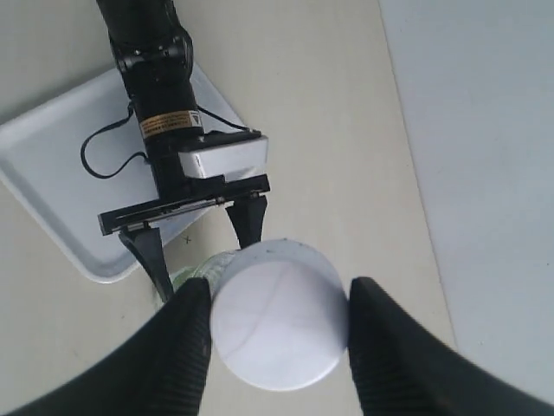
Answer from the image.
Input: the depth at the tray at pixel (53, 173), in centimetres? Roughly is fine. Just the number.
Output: 45
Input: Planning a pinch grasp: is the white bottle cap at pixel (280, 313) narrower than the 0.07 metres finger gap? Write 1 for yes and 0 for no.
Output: 1
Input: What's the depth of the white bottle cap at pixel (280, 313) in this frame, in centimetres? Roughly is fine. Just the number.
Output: 10
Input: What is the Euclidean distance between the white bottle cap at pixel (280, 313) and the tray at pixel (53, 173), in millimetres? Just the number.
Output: 422
